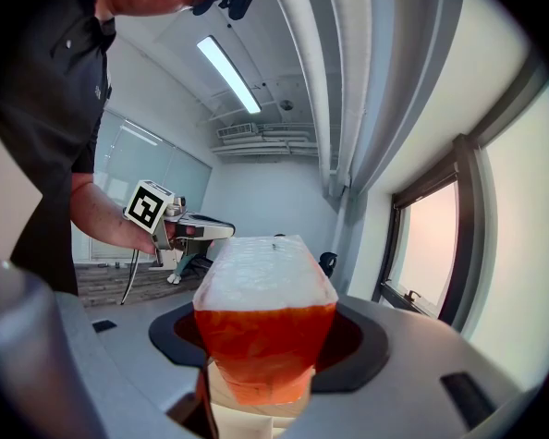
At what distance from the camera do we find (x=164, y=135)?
6.608ft

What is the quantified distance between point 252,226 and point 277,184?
3.356 feet

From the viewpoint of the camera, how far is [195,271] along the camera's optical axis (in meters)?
2.378

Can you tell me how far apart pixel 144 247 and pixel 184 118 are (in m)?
3.417

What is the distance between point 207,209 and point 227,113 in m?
2.223

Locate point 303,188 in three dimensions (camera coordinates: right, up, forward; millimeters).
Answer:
(565, 609, 2639)

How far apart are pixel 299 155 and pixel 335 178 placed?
1.380 metres

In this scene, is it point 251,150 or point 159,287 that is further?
point 251,150

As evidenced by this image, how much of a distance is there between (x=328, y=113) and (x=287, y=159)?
2.134m

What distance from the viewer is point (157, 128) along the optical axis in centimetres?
184.4

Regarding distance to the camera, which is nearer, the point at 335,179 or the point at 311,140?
the point at 335,179

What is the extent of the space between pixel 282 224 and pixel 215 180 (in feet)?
6.793

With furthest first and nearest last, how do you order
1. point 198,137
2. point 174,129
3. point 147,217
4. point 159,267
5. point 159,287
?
1. point 198,137
2. point 174,129
3. point 159,287
4. point 159,267
5. point 147,217

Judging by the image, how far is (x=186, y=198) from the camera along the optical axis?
2807mm

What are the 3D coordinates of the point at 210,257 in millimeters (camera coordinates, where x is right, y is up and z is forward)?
(-1578, -934, 3162)

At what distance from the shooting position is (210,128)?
9.445 ft

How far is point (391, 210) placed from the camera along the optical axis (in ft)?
3.756

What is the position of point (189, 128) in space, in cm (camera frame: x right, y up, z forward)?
(-182.7, 201.6, 243.2)

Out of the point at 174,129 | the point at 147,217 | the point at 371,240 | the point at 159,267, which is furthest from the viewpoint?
the point at 174,129

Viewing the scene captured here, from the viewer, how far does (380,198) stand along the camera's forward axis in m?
1.205

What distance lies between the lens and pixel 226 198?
3162mm

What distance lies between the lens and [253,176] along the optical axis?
9.984 ft

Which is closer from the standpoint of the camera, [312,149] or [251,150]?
[312,149]
